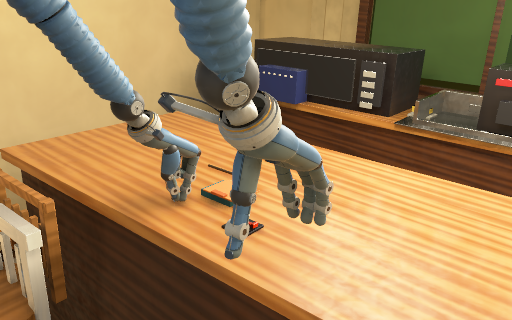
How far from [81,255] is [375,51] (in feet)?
5.614

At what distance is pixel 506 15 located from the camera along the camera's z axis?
8.353ft

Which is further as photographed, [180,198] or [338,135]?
[338,135]

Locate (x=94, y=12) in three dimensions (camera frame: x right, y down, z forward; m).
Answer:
(-0.996, -0.910, 2.711)

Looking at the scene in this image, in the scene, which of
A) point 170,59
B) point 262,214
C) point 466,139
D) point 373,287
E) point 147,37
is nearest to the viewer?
point 373,287

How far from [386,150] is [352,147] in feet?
0.653

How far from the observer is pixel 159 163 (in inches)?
61.87

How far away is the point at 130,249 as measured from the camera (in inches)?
51.90

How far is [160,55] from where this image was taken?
3175 mm

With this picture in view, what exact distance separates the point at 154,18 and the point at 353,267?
257.5 cm

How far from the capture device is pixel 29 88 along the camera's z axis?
8.268 feet

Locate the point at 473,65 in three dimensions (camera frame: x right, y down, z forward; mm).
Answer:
(1346, -585, 2720)

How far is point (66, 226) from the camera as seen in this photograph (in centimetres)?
156.8

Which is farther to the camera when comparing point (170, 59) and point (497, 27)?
point (170, 59)

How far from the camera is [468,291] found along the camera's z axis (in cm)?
92.4

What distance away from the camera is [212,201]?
1292mm

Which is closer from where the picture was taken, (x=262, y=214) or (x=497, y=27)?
(x=262, y=214)

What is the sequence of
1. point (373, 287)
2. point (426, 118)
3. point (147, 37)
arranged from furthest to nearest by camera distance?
point (147, 37) → point (426, 118) → point (373, 287)

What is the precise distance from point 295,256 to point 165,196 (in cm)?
47.6

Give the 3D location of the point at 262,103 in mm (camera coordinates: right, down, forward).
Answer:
(10, -83, 646)

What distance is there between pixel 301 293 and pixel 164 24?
2665 millimetres

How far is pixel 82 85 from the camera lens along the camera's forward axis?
2.766 metres

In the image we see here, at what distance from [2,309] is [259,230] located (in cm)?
77.9
